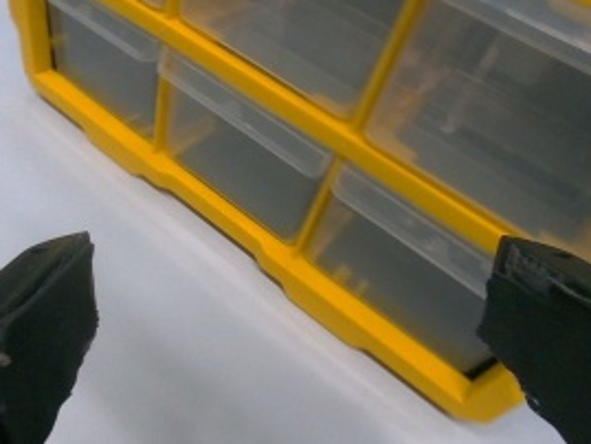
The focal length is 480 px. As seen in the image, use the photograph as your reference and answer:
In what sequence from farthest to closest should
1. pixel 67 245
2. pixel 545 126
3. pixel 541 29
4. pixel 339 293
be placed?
pixel 339 293
pixel 545 126
pixel 541 29
pixel 67 245

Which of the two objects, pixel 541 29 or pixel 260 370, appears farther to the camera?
pixel 260 370

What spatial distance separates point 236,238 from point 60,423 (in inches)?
5.85

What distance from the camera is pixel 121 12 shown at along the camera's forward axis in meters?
0.27

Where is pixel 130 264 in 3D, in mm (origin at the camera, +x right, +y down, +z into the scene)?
(-103, 27, 288)

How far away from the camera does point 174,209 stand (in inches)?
12.92

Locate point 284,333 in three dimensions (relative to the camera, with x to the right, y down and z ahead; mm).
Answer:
(-7, 67, 290)

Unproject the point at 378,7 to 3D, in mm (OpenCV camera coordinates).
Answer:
(32, -85, 195)

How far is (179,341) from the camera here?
0.867 ft

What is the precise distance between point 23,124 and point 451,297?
12.52 inches

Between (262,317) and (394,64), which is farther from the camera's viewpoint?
(262,317)

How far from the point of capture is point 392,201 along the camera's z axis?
0.23 meters

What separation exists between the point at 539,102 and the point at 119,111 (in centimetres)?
26.0

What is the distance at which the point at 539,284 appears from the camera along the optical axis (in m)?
0.09

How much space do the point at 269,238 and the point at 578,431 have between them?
0.762ft

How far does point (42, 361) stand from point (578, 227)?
0.636 ft

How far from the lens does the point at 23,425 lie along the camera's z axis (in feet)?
0.21

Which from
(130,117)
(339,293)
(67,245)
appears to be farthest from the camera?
(130,117)

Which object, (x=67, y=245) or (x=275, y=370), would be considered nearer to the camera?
(x=67, y=245)

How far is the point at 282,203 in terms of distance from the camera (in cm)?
28.3

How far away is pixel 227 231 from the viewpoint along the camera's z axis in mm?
313

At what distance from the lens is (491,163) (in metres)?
0.20

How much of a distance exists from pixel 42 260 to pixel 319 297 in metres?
0.22
